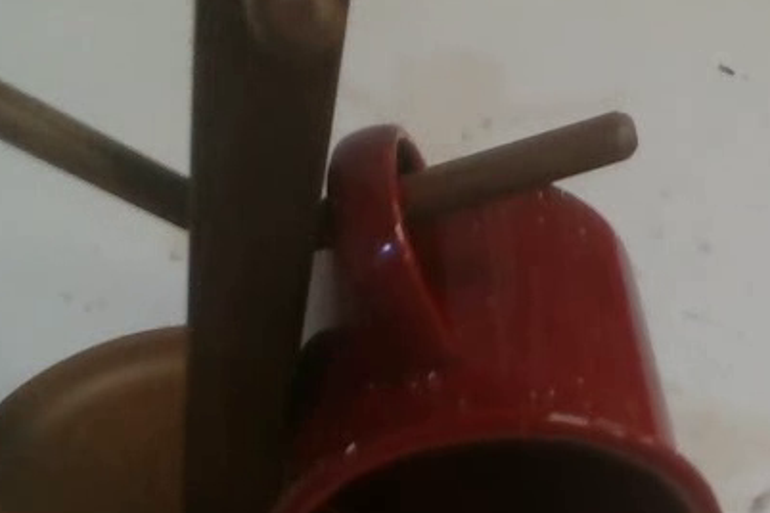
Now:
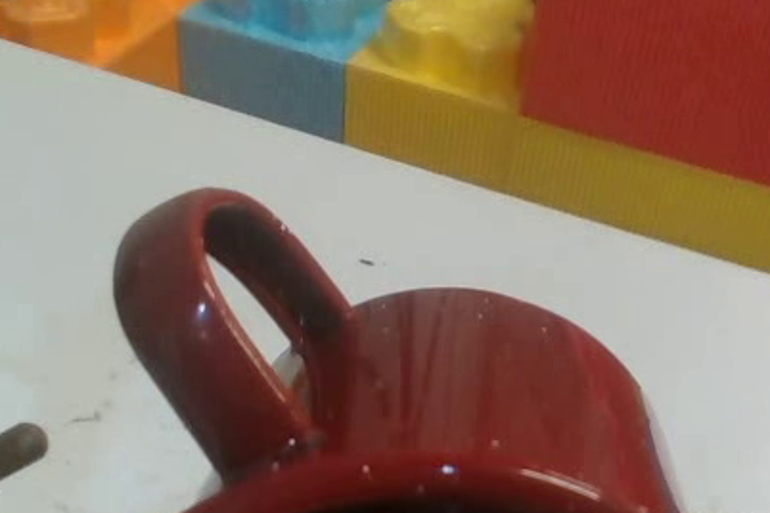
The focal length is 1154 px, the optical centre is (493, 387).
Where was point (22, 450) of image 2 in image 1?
[606, 145]
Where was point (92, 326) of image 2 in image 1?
[441, 79]
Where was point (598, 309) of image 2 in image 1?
out of view
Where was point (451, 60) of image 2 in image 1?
out of view
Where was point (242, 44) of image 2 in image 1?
out of view
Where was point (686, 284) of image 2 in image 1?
out of view
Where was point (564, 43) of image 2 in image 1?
out of view
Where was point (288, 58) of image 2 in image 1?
out of view
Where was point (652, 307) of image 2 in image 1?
out of view
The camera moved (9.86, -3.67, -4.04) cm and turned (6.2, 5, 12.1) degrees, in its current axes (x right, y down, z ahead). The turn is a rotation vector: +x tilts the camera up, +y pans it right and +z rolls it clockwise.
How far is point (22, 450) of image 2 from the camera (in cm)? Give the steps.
Match in image 1: (606, 145)
Lens distortion: small
Without the rotation = (606, 145) rotated by (-6.2, -5, -12.1) degrees = (465, 265)
Disparity in x = 465 - 22 = 443 px
Pixels from centre = 465 - 493 = -28 px
Depth = (focal length × move right - pixels from centre × move ahead) / disparity = (1154 × 9.86 - (-28) × (-4.04)) / 443 = (11378.44 - 113.12) / 443 = 11265.32 / 443 = 25.4 cm
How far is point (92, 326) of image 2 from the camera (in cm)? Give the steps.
Match in image 1: (441, 79)
Lens distortion: small
Without the rotation = (441, 79) rotated by (-6.2, -5, -12.1) degrees = (292, 234)
Disparity in x = 292 - 92 = 200 px
Pixels from centre = 292 - 493 = -201 px
Depth = (focal length × move right - pixels from centre × move ahead) / disparity = (1154 × 9.86 - (-201) × (-4.04)) / 200 = (11378.44 - 812.04) / 200 = 10566.4 / 200 = 52.8 cm
